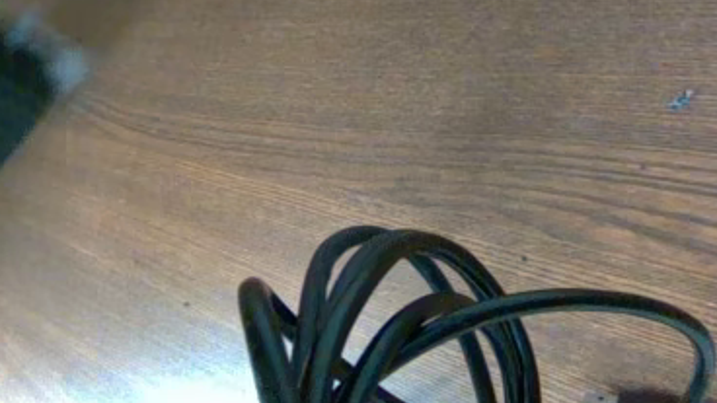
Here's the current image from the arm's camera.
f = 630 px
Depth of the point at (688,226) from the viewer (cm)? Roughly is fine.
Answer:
About 25 cm from the camera.
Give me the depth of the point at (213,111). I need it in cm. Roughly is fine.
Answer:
I'd estimate 45 cm.
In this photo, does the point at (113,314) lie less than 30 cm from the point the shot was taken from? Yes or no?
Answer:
No
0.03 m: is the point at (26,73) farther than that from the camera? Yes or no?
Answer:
Yes
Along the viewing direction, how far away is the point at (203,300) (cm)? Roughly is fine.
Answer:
42 cm.
